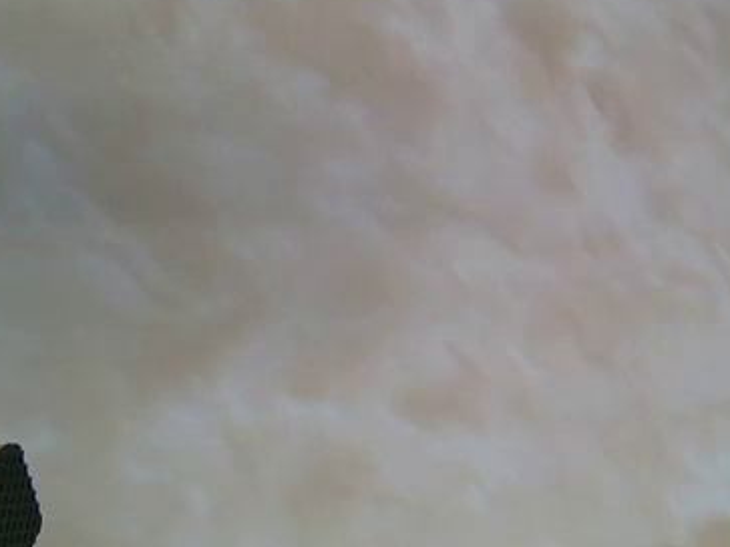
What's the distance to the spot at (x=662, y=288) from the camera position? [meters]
0.309 m.
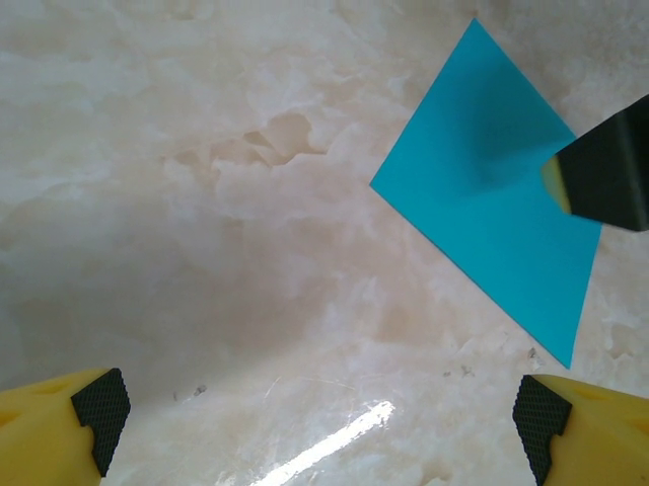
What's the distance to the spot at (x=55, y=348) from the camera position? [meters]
0.145 m.
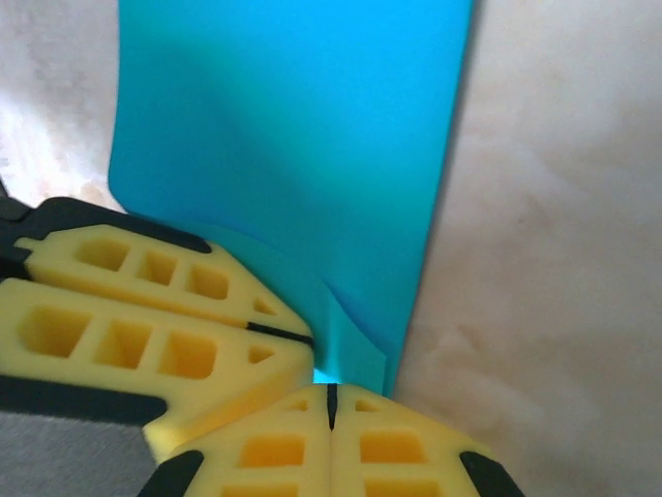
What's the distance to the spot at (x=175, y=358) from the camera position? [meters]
0.082 m.
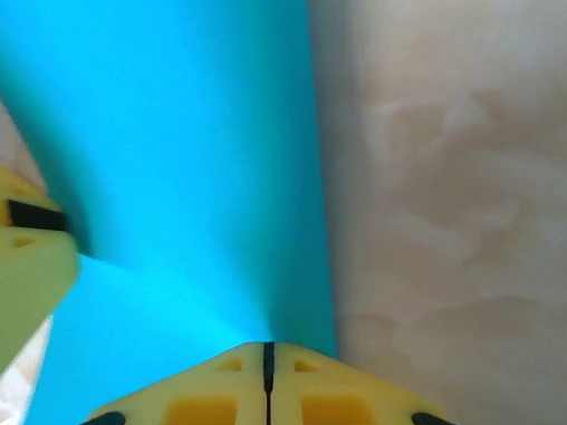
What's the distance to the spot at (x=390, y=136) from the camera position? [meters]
0.075 m.
